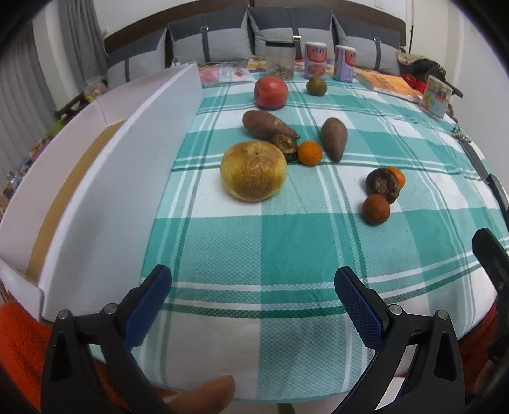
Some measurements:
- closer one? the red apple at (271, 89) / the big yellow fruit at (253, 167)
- The big yellow fruit, it seems.
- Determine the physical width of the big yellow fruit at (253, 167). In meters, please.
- Around 0.064 meters across.
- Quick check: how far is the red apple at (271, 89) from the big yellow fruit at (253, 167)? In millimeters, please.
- Roughly 218 millimeters in a straight line.
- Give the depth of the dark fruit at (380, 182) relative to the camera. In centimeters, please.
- The dark fruit at (380, 182) sits about 18.5 centimeters away.
